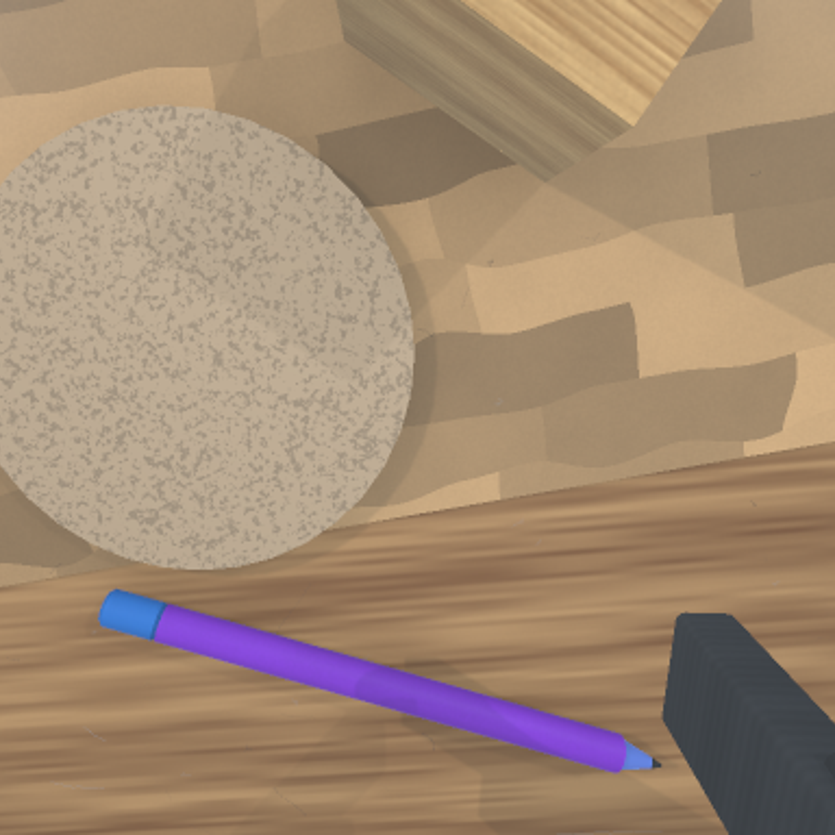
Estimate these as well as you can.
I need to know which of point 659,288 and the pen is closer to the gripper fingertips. pen
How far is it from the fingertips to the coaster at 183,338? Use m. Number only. 0.073
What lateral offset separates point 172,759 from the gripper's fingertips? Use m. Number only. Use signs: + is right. -0.046
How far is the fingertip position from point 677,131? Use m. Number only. 0.119
